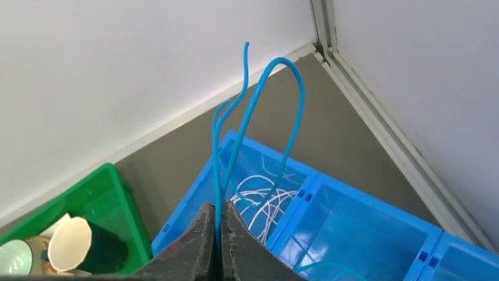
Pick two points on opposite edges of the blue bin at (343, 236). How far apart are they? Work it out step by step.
Real span ≈ 15.0 cm
Edge pixels: (293, 216), (418, 274)
Span in pixels = sqrt((418 - 293)^2 + (274 - 216)^2) = 138 px
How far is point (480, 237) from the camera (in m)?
0.492
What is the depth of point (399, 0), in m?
0.409
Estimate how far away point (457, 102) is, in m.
0.403
